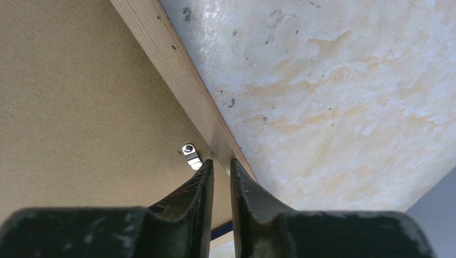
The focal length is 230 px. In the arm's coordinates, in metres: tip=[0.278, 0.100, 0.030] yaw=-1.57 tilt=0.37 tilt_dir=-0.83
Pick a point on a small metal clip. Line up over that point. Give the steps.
Small metal clip: pixel (189, 150)
Spot straight below the gripper: (221, 161)
Error right in the picture ≈ -0.019 m
Error up in the picture ≈ 0.007 m
Picture right, in the arm's axes = (cos(yaw), sin(yaw)) = (cos(-1.57), sin(-1.57)) = (0.001, -1.000)
Picture up, in the arm's axes = (-sin(yaw), cos(yaw)) = (1.000, 0.001)
Move = error right × picture right + error up × picture up = -0.019 × (0.001, -1.000) + 0.007 × (1.000, 0.001) = (0.007, 0.019) m
Target = tip + move = (0.278, 0.100) + (0.007, 0.019) = (0.285, 0.119) m
Length of the move = √(0.007² + 0.019²) = 0.02025 m
Lined up before the move (within 0.02 m)? 0.02025 ≥ 0.02, so no
